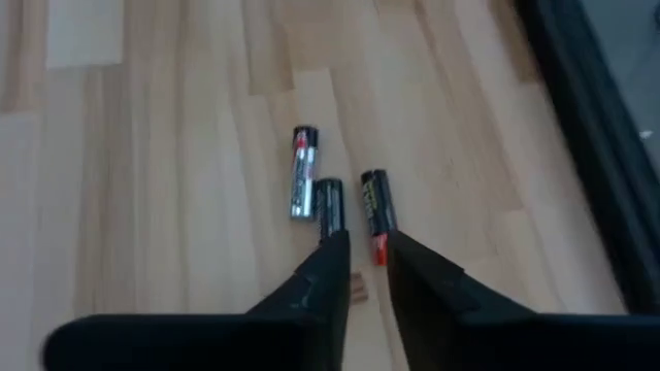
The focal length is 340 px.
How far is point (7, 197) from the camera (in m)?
0.168
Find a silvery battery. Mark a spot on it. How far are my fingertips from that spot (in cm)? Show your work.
Where the fingertips would meet: at (365, 244), depth ~ 10.9 cm
Silvery battery: at (305, 133), depth ~ 17.5 cm
Ahead = object depth - fingertip depth = 17.5 - 10.9 = 6.6 cm
Right of the fingertips ~ -2.5 cm
Down from the fingertips ~ -4.7 cm
Straight-line distance = sqrt(ahead**2 + right**2 + down**2) = sqrt(6.6**2 + (-2.5)**2 + (-4.7)**2) = 8.5 cm
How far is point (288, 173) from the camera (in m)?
0.182
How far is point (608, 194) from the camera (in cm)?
18.1
